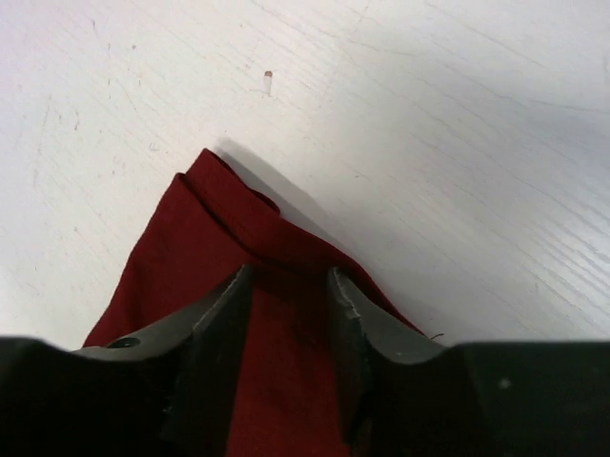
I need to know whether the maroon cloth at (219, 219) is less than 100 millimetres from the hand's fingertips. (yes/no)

Yes

